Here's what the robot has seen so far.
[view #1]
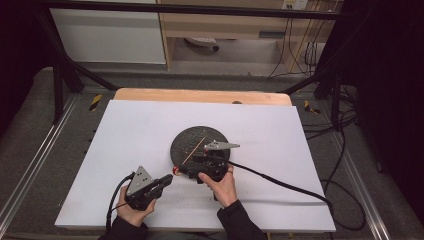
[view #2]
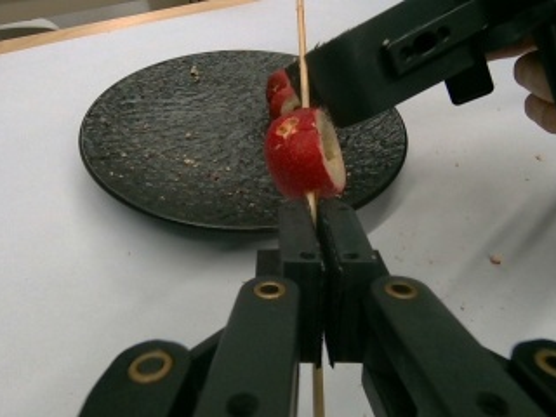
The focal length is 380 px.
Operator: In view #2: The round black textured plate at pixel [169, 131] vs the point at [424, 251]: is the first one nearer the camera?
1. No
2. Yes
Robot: 1
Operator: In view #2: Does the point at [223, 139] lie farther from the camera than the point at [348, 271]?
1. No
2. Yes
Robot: 2
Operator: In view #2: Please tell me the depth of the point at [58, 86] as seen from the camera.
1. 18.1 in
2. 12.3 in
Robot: 2
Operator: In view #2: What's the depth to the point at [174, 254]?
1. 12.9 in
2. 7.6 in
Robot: 2
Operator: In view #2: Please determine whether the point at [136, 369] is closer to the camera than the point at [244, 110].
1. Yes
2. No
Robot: 1
